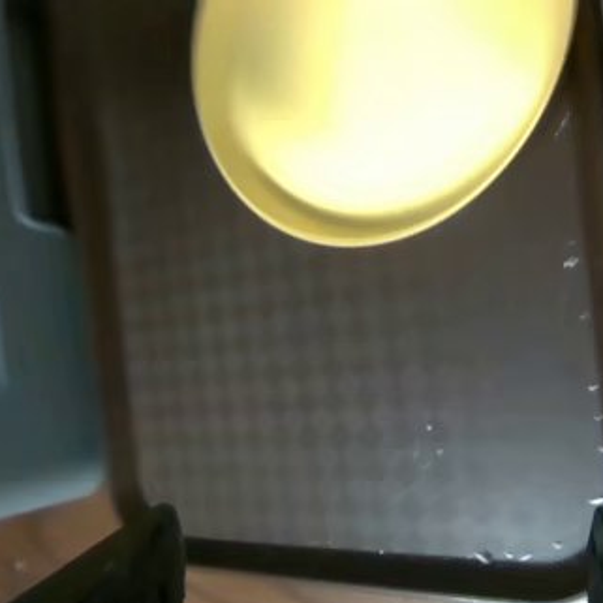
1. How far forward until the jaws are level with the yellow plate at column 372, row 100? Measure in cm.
23 cm or so.
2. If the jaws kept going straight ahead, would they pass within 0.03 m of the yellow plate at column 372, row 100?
No
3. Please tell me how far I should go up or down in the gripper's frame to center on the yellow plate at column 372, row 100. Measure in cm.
The gripper should go 5 cm up.
